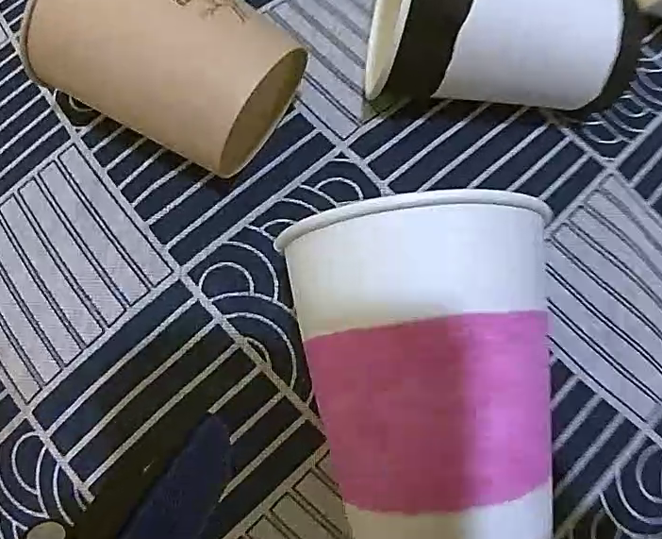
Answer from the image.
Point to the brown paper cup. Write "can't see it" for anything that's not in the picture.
(162, 58)
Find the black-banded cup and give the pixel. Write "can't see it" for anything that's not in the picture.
(502, 20)
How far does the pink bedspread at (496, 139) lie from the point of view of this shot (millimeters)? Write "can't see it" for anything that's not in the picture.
can't see it
